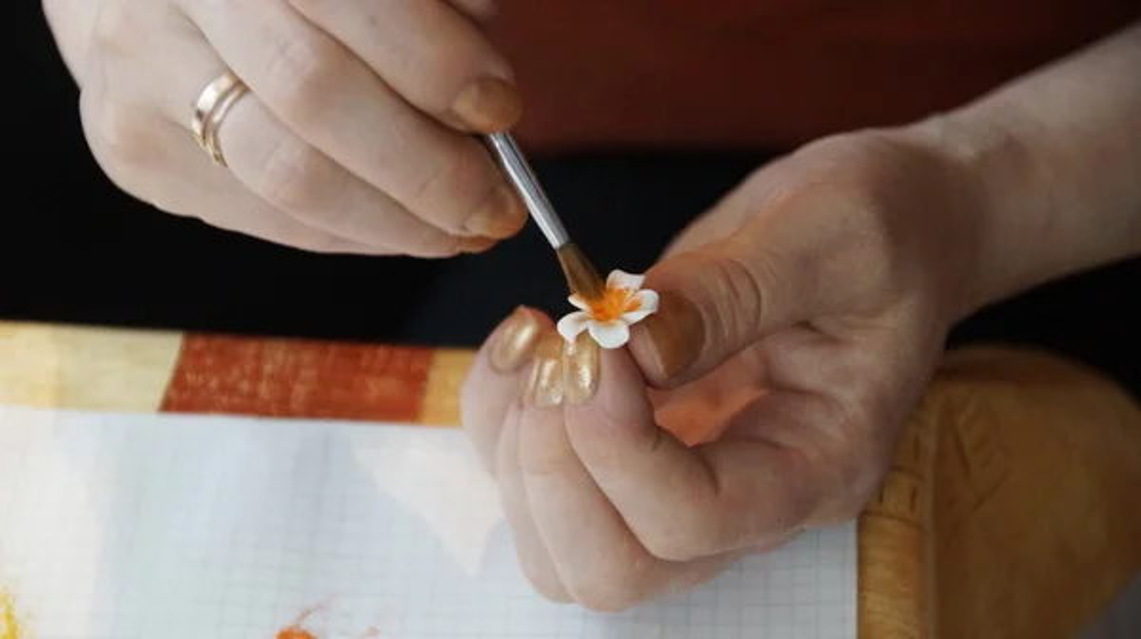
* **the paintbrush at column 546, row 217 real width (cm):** 0.5
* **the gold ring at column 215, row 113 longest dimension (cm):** 1.8
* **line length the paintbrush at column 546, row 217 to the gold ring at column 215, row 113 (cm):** 7.9
